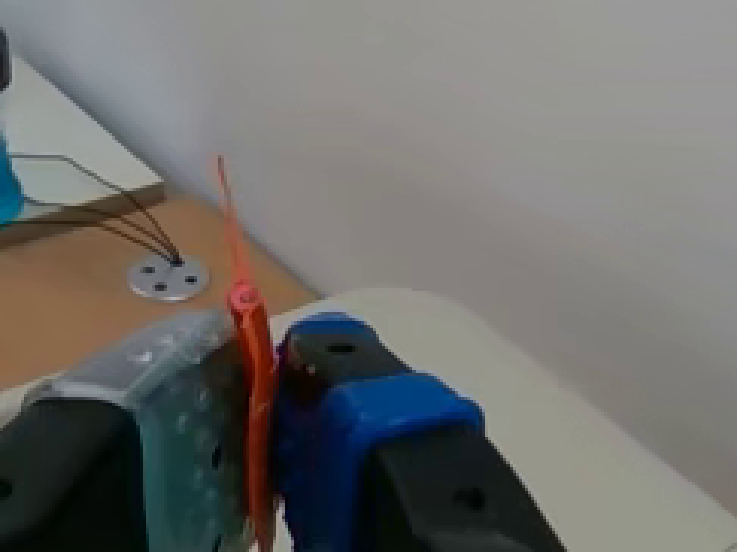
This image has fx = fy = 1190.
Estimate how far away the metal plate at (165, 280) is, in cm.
108.5
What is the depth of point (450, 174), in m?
0.892
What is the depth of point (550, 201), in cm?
81.6
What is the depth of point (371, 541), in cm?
10.4
